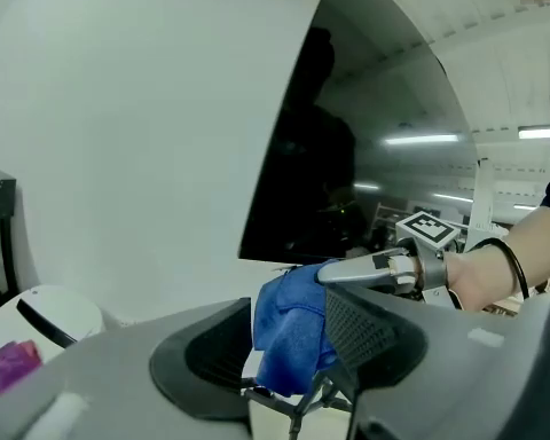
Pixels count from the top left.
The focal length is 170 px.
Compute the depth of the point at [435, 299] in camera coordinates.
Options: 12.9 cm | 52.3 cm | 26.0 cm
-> 12.9 cm
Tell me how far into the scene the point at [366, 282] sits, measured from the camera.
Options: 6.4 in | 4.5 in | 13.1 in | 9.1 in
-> 6.4 in
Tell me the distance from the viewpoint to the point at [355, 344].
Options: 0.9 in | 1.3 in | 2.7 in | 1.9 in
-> 2.7 in
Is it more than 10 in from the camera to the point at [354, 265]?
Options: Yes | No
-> No
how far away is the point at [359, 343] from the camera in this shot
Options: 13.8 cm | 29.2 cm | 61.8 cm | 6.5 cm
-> 6.5 cm
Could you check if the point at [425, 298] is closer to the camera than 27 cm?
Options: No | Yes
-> Yes
